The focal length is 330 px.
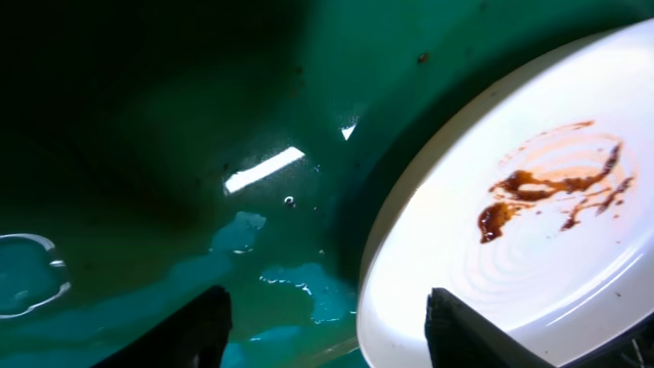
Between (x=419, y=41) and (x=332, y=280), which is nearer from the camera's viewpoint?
(x=419, y=41)

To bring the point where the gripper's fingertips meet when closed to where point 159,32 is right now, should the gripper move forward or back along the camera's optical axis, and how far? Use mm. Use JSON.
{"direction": "back", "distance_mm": 25}

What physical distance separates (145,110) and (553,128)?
0.128 meters

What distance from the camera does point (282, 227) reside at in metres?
0.111

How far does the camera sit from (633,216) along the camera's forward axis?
172mm

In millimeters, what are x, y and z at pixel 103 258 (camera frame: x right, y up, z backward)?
(-67, -22, -98)

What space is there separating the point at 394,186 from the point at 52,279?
0.109 metres

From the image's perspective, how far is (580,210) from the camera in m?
0.153

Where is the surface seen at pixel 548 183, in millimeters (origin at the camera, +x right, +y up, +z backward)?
(89, 1, -134)

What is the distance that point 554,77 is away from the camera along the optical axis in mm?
101

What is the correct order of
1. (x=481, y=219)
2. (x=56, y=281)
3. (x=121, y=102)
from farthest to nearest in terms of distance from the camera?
1. (x=481, y=219)
2. (x=56, y=281)
3. (x=121, y=102)

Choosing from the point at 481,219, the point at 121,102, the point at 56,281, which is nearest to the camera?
the point at 121,102

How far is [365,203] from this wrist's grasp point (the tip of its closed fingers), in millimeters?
37

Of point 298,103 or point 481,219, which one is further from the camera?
point 481,219

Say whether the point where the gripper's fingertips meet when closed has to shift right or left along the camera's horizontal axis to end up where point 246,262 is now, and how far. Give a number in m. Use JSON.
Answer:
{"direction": "left", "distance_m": 0.028}

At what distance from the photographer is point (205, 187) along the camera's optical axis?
0.310 feet

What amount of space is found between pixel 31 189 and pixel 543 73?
141mm

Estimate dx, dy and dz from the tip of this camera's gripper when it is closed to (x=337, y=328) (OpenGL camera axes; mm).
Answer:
(6, -36, -66)

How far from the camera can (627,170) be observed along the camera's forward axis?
0.475 feet

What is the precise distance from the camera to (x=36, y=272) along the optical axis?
0.310 ft

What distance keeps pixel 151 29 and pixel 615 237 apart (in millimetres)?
234

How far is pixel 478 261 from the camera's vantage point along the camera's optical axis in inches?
5.99

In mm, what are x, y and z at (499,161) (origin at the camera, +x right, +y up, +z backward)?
(61, 8, -117)

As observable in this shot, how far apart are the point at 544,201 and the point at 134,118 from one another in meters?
0.153

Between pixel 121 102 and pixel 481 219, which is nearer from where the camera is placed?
pixel 121 102

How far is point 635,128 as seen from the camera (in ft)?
0.423

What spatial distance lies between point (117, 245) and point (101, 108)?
4.3cm
